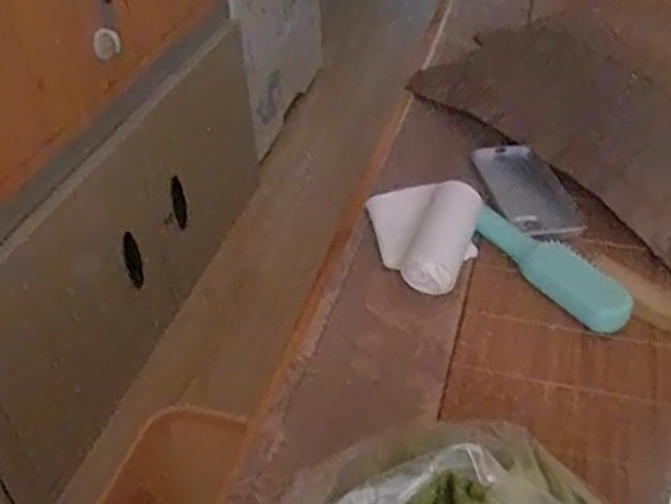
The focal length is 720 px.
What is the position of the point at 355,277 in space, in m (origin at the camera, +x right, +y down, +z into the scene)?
(0.018, 0.022, 0.632)

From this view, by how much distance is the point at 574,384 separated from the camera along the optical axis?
543mm

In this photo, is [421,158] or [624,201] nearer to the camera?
[624,201]

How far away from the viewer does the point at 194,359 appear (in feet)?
3.074

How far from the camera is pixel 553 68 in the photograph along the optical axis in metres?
0.789

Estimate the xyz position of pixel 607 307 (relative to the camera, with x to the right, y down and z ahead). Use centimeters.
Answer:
(21.8, 4.4, 57.4)

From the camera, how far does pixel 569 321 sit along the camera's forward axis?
1.925ft

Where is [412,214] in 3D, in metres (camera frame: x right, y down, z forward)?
(0.071, -0.035, 0.661)

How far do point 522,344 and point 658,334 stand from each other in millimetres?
111

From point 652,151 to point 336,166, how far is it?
0.408m

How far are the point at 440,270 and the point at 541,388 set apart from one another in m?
0.125

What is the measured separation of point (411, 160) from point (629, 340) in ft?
1.138

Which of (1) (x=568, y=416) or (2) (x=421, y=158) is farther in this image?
(2) (x=421, y=158)

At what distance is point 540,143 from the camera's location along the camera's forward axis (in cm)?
77.4

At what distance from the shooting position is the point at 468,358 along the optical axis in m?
0.564

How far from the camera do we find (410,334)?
1.904 ft

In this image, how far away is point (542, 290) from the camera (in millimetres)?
596

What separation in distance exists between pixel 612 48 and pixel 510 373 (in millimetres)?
419

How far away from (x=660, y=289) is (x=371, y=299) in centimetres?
24.9

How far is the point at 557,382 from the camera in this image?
54.5 cm

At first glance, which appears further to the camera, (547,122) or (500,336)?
(547,122)

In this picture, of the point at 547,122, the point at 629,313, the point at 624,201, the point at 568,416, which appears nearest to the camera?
the point at 568,416

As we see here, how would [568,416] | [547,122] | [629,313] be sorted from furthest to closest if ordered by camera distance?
[547,122], [629,313], [568,416]
